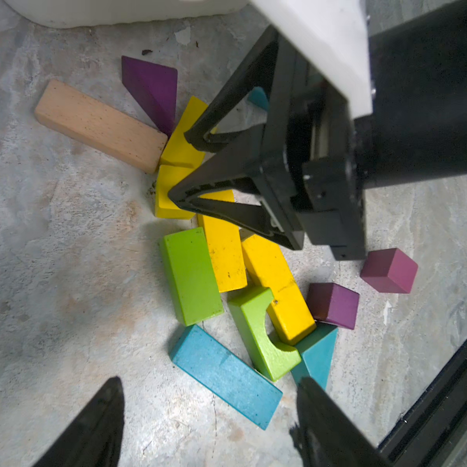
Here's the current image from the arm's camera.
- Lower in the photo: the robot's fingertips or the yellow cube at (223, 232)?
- The robot's fingertips.
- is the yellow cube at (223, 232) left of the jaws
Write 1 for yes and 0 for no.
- 0
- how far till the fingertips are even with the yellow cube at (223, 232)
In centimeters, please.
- 12.6 cm.
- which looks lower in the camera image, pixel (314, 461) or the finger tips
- Pixel (314, 461).
